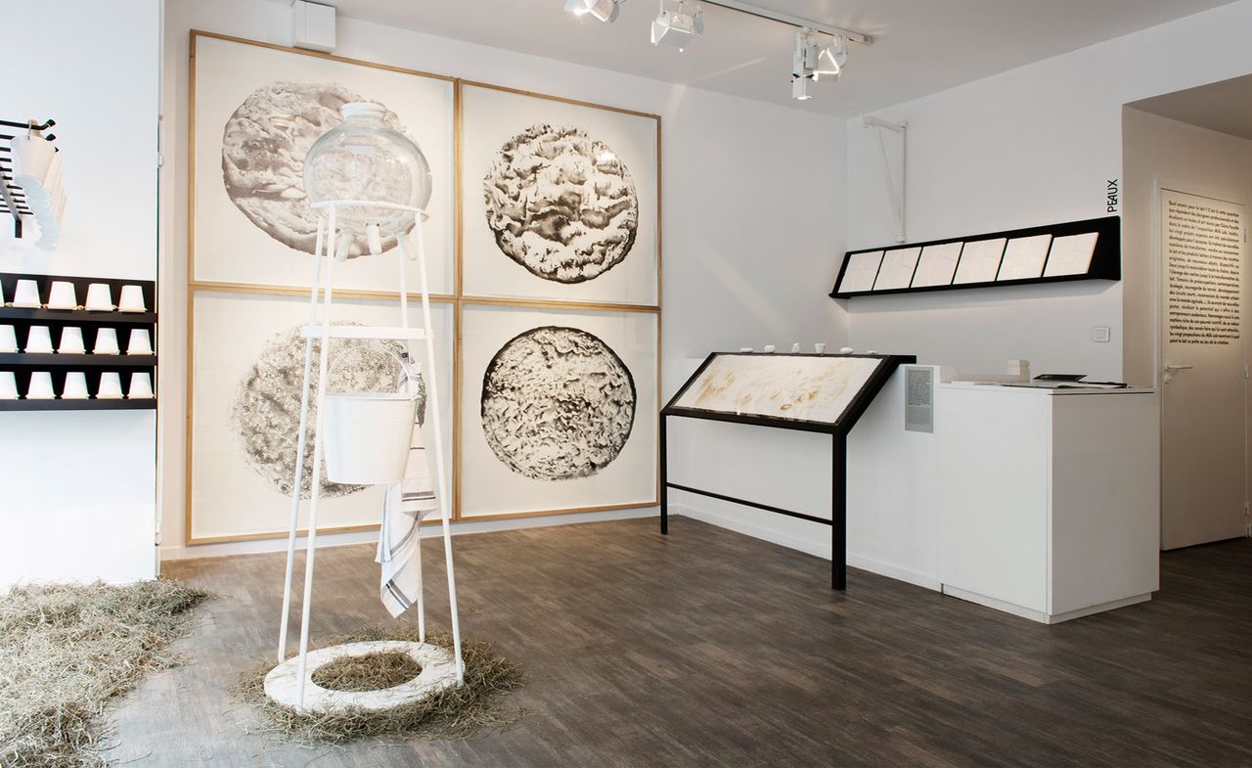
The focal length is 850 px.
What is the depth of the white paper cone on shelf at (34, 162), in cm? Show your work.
Opposite edges: (40, 136), (40, 183)
Actual size: about 18.6 cm
Size in pixels = 183 - 136 = 47 px
Depth = focal length * actual size / size in pixels = 850 * 18.6 / 47 = 336.4 cm
